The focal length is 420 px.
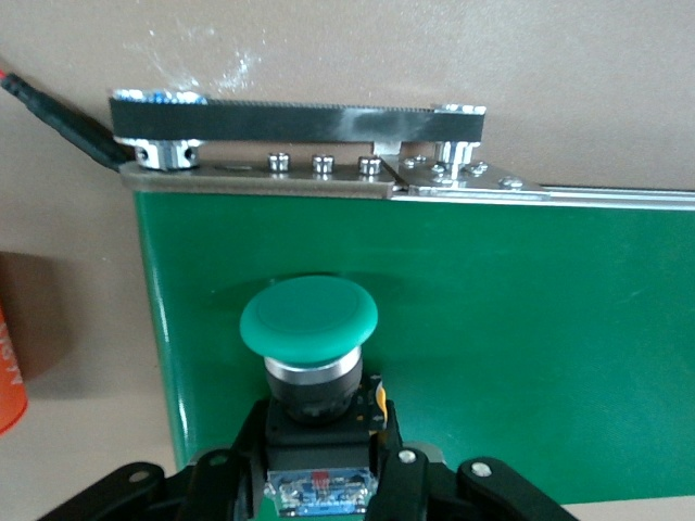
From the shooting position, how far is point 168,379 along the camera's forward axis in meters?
0.153

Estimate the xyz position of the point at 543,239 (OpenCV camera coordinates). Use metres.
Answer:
(0.066, -0.009, 0.143)

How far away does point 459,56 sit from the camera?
180mm

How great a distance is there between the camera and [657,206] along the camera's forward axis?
5.67 inches

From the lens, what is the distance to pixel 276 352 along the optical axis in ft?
0.372

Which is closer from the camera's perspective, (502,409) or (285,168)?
(285,168)

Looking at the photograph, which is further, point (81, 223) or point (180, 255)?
point (81, 223)

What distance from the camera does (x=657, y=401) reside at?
0.180 metres

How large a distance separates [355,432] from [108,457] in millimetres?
198

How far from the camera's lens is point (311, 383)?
120mm

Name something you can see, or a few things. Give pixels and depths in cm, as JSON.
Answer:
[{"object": "green-capped button", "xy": [310, 318], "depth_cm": 12.1}]

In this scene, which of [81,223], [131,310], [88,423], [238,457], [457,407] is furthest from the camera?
[88,423]

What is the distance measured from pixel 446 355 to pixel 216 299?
8.6cm

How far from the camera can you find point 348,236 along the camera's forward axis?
0.135m

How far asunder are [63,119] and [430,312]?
0.531 feet

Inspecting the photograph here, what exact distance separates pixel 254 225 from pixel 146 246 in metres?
0.035

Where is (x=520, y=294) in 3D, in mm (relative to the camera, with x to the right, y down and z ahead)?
(61, 11, 151)

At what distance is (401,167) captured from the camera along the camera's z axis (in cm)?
16.2
